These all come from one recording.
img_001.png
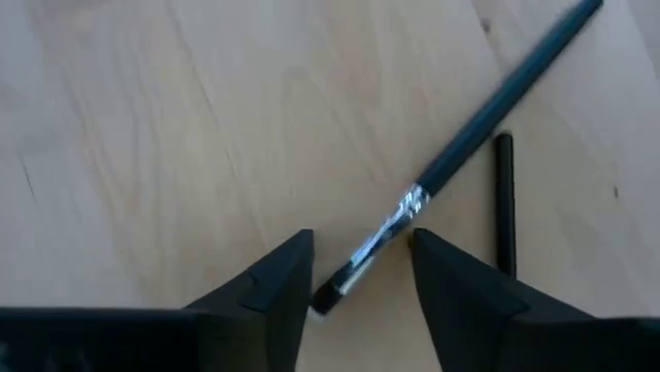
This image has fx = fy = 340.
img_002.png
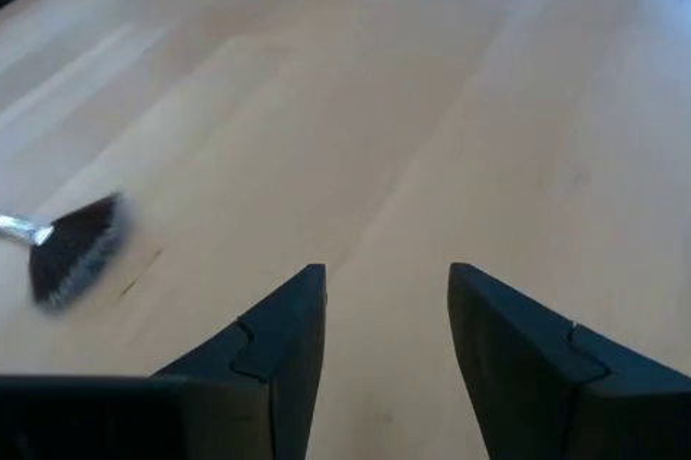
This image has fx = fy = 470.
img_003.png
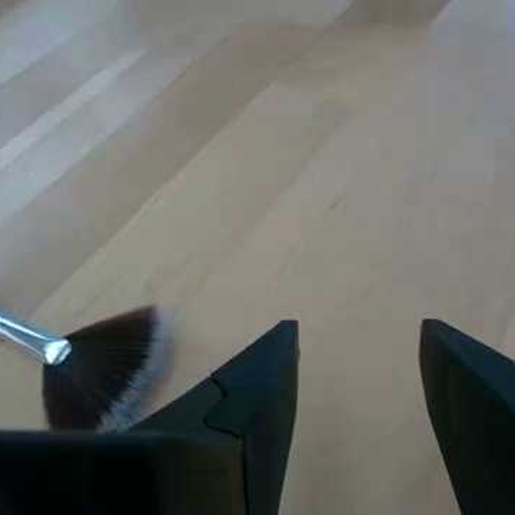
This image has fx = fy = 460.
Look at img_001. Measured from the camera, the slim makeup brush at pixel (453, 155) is 3.9 inches away.
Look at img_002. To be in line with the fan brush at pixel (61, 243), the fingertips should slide 4.6 inches to the left.
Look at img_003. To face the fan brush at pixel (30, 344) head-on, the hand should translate 4.0 inches to the left and 0.9 inches down.
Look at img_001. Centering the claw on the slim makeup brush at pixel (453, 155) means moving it 1.0 inches to the right and 1.2 inches up.
